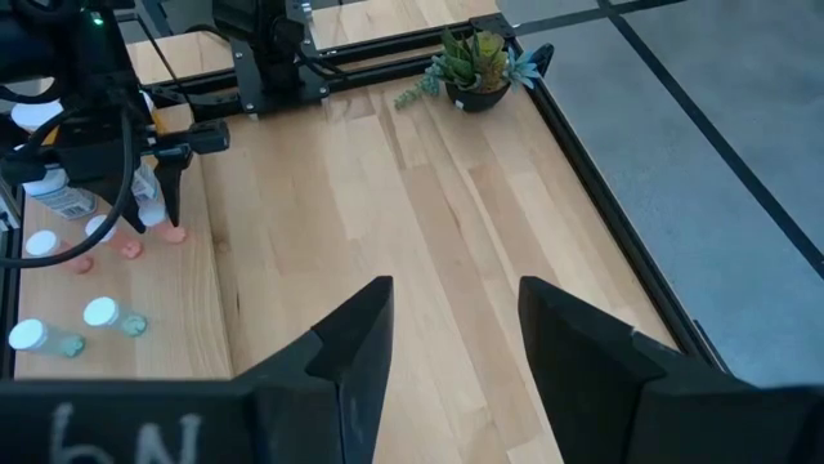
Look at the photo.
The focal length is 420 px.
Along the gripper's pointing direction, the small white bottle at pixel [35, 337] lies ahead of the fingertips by 206 mm.
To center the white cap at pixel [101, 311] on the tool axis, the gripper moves 292 mm left and 143 mm down.
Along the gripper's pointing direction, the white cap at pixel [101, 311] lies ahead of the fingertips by 225 mm.
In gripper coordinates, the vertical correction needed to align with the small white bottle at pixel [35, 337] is 158 mm down.
